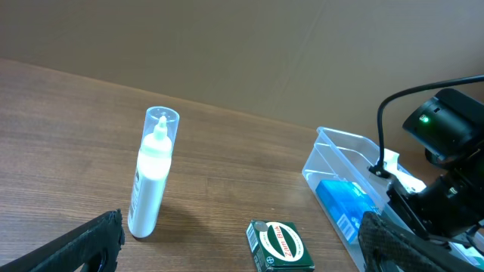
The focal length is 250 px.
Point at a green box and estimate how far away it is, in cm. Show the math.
Position in the image: (276, 245)
Edge pixels: (249, 245), (305, 245)
Apparent span = 305 - 249 = 56 px
True span ≈ 6.6 cm
Depth = focal length · true span / apparent span = 250 · 6.6 / 56 = 29.5 cm
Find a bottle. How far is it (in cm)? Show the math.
Position in the image: (153, 163)
Edge pixels: (136, 169), (167, 175)
Apparent span = √((167 - 136)² + (175 - 169)²) = 32 px
True span ≈ 2.8 cm
Depth = focal length · true span / apparent span = 250 · 2.8 / 32 = 21.9 cm
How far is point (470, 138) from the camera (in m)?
0.256
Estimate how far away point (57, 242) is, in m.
0.067
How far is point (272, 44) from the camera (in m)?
0.563
